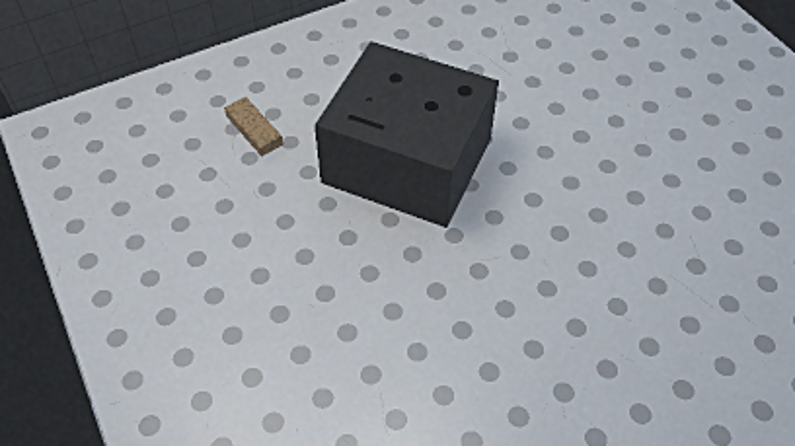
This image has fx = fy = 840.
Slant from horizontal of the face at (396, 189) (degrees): 90
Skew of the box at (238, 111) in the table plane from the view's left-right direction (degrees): 52
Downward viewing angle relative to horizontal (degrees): 55
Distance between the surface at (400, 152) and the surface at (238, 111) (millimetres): 190
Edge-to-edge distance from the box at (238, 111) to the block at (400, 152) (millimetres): 51
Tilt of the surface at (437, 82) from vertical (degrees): 90
